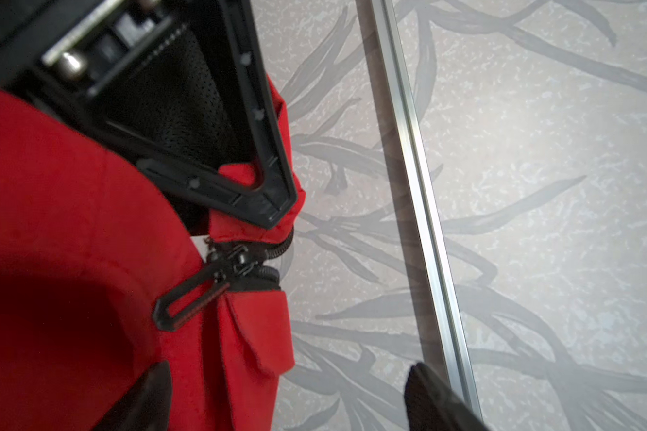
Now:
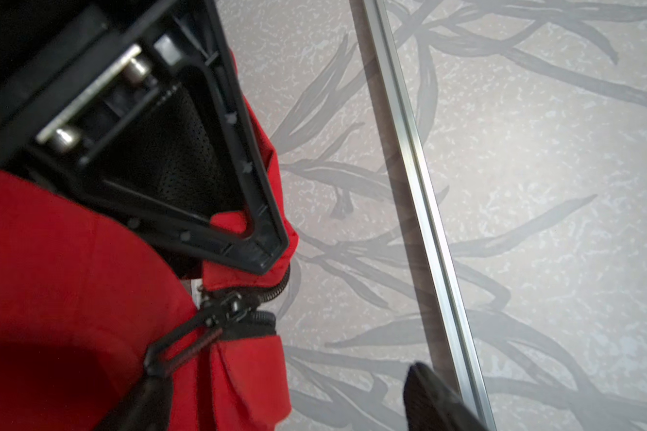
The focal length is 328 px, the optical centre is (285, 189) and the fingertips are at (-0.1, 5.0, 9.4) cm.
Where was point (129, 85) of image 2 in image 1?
[140, 11]
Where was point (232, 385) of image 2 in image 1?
[240, 333]
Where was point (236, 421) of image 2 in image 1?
[244, 368]
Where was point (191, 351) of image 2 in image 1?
[198, 305]
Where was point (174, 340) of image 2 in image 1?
[182, 294]
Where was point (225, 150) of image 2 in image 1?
[236, 94]
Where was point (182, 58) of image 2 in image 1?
out of view
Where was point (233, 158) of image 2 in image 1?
[245, 103]
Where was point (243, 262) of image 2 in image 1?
[251, 214]
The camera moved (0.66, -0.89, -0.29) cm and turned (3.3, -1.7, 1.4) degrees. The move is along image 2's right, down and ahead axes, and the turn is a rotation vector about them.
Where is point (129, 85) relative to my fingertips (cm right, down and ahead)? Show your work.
Same point in image 1: (140, 11)
Lens distortion: small
Corrected for the turn = (140, 11) rotated by (-3.3, 1.7, -1.4) degrees = (151, 40)
Shift in y = 40 - 85 = -45 px
Pixels from centre = 40 - 189 = -149 px
Depth = (focal length · move down - pixels from centre · move ahead) / shift = (328 · (-0.89) - (-149) · (-0.29)) / (-45) = (-291.92 - 43.21) / (-45) = -335.13 / (-45) = 7.4 cm
Right of the camera ≈ -3.5 cm
Down from the camera ≈ -2.2 cm
Offset = (right, down, depth) - fingertips = (-3.5, -2.2, 7.4) - (-0.1, 5.0, 9.4) = (-3.4, -7.2, -2.0) cm
Would the fingertips close on that exact spot? no
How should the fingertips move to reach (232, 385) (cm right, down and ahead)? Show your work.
Same point in image 1: (240, 333)
Lens distortion: small, but non-square pixels can throw off triangulation
Estimated depth ≈ 10.0 cm
Right of the camera ≈ -1.6 cm
Down from the camera ≈ 5.6 cm
Offset = (right, down, depth) - fingertips = (-1.6, 5.6, 10.0) - (-0.1, 5.0, 9.4) = (-1.5, 0.6, 0.6) cm
Would the fingertips close on that exact spot? yes
